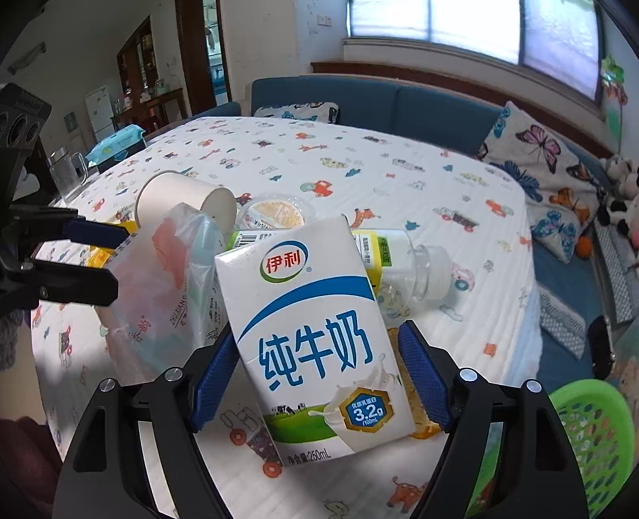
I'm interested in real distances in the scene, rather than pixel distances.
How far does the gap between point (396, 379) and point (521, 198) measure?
0.38m

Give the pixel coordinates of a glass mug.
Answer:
[67, 174]

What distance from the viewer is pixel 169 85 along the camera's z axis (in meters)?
2.10

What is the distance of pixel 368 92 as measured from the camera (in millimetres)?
1055

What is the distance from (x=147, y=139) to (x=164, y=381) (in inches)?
37.24

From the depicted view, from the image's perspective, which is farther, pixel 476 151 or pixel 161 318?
pixel 476 151

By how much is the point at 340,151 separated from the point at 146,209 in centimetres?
31.7

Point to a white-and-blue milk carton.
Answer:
(314,345)

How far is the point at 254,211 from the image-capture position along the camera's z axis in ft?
0.73

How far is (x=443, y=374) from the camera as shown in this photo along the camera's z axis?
0.240 feet

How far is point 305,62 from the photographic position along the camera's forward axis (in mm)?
1334

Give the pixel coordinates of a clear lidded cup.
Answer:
(278, 213)

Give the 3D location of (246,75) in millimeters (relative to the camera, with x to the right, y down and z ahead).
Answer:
(-580, -1447, 1529)

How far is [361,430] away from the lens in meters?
0.09

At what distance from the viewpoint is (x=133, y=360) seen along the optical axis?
0.09 m

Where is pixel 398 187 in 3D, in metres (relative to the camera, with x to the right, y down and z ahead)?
(0.103, -0.094, 0.308)

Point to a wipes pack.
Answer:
(114, 143)

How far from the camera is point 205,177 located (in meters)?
0.36

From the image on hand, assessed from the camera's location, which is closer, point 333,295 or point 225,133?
point 333,295

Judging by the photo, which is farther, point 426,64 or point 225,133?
point 426,64

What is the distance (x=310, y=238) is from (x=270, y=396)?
70mm

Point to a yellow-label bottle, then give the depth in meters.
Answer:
(404, 255), 0.152 meters

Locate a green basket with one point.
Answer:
(592, 439)
